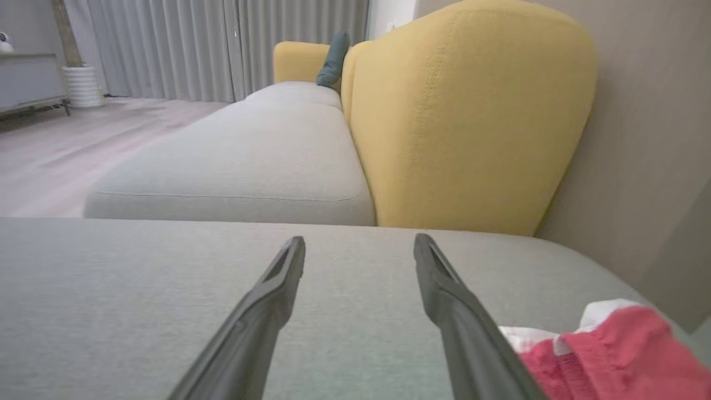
Prompt: Tell me how far into the scene the spot at pixel (x=588, y=371) sits, measured from the camera. Use millimetres.
Response: The spot at pixel (x=588, y=371) sits 144 mm from the camera.

Prompt: Tell me how far into the scene the spot at pixel (x=95, y=40) sits, measured from the camera. Use millimetres.
Response: The spot at pixel (x=95, y=40) sits 2827 mm from the camera.

Prompt: Tell me how far into the scene the spot at pixel (x=283, y=385) sits, measured from the camera. Use millimetres.
Response: The spot at pixel (x=283, y=385) sits 173 mm from the camera.

Prompt: Tell me how far into the scene the spot at pixel (x=62, y=32) sits, measured from the camera. Use millimetres.
Response: The spot at pixel (x=62, y=32) sits 2205 mm from the camera.

